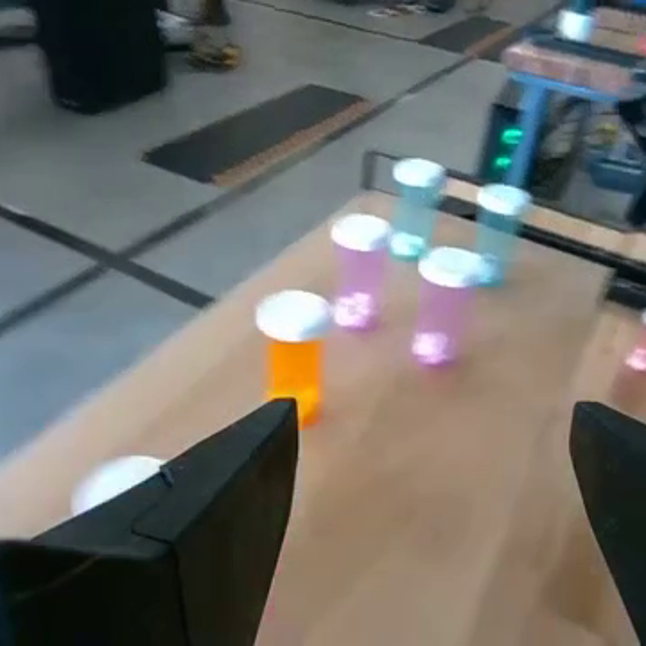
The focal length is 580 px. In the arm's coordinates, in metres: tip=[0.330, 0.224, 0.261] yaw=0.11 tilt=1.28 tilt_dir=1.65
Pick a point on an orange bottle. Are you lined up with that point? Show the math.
Orange bottle: at (291, 313)
Where the gripper would land, going straight down: below the image
Offset right in the image ~ -0.046 m
Offset up in the image ~ 0.117 m
Image right, in the arm's axes = (cos(yaw), sin(yaw)) = (cos(0.11), sin(0.11)) = (0.994, 0.110)
Image up, in the arm's axes = (-sin(yaw), cos(yaw)) = (-0.110, 0.994)
Move = offset right * image right + offset up * image up = -0.046 * (0.994, 0.110) + 0.117 * (-0.110, 0.994) = (-0.059, 0.111) m
Target = tip + move = (0.330, 0.224) + (-0.059, 0.111) = (0.271, 0.335) m
Length of the move = sqrt((-0.059)**2 + 0.111**2) = 0.126 m
Lined up (within 0.02 m)? 0.126 >= 0.02, so no
